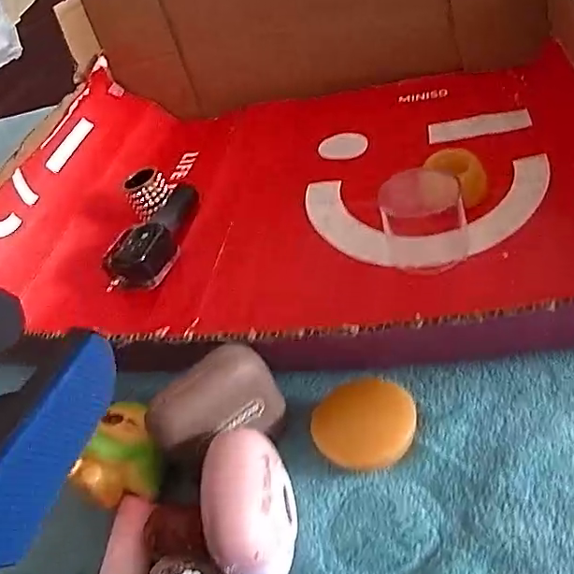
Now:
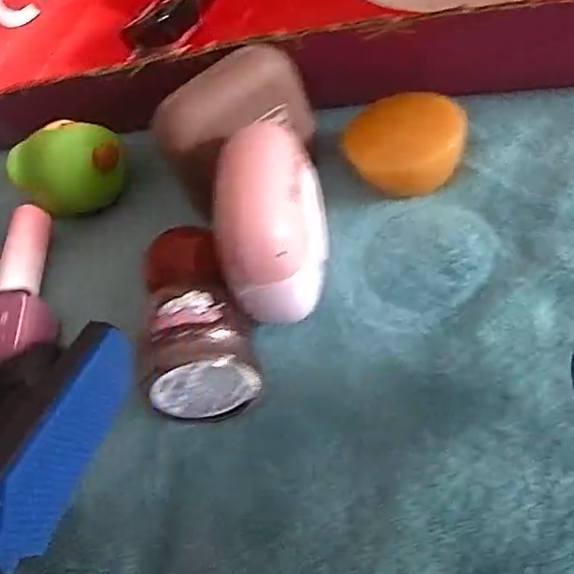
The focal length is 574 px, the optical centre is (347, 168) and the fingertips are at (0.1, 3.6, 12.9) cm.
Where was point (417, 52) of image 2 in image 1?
[376, 341]
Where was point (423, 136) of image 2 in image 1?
[381, 432]
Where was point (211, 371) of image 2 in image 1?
out of view
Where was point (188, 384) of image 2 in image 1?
out of view
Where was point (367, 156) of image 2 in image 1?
[331, 445]
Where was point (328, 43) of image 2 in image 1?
[295, 344]
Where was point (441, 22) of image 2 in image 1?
[396, 333]
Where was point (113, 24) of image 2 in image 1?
[93, 241]
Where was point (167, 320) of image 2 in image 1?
out of view
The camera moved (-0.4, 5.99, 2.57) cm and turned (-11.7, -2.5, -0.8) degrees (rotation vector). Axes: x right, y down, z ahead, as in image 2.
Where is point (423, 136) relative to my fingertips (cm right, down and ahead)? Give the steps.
Match in image 1: (381, 432)
Lens distortion: too large to triangulate
Depth ~ 16.8 cm
Right of the camera = (x - centre x) * depth / focal length = (423 - 347) * 16.8 / 574 = 2.2 cm
Down from the camera = (y - centre y) * depth / focal length = (136 - 168) * 16.8 / 574 = -0.9 cm
From the fingertips = (right, down, depth) - fingertips = (2.2, -0.9, 16.8) - (0.1, 3.6, 12.9) = (2.1, -4.5, 3.9) cm
Is that point where the fingertips would close? no
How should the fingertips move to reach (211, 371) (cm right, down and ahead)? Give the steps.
Match in image 1: out of view, so can't triangulate
Depth ~ 12.4 cm
Right of the camera ~ -3.1 cm
Down from the camera ~ 4.7 cm
From the fingertips = (right, down, depth) - fingertips = (-3.1, 4.7, 12.4) - (0.1, 3.6, 12.9) = (-3.2, 1.1, -0.5) cm
Is that point where the fingertips would close? maybe
